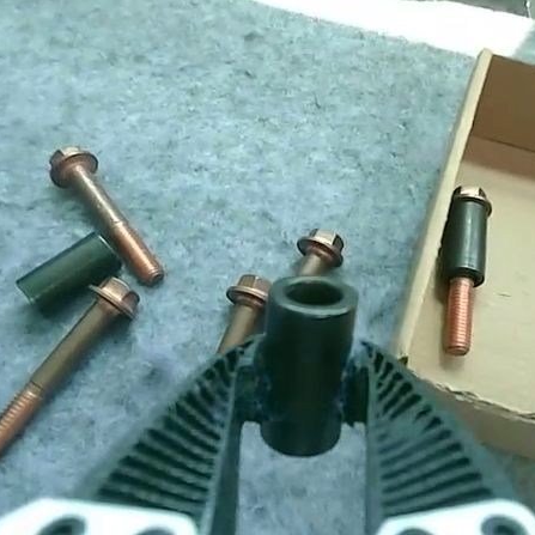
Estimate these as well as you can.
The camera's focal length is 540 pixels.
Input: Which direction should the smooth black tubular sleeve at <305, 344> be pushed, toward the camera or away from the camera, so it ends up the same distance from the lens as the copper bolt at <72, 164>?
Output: away from the camera
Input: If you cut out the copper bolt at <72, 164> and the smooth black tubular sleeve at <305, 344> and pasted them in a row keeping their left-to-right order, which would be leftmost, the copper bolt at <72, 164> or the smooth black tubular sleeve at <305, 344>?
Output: the copper bolt
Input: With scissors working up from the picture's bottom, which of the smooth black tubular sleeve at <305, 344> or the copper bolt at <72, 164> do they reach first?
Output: the smooth black tubular sleeve
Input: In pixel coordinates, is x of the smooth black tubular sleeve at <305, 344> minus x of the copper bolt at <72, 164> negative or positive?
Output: positive
